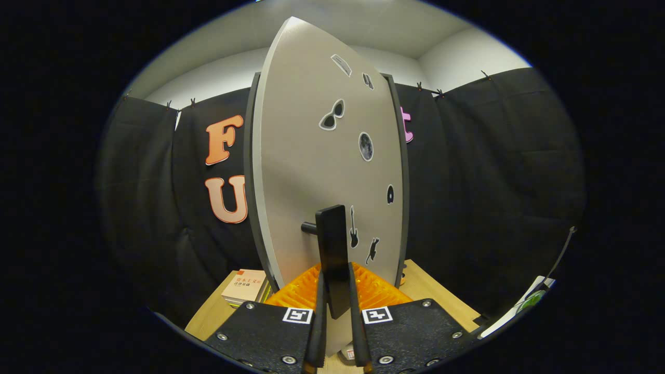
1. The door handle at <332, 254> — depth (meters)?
approx. 0.133 m
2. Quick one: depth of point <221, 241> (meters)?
approx. 0.797 m
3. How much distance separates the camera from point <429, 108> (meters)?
approx. 0.866 m
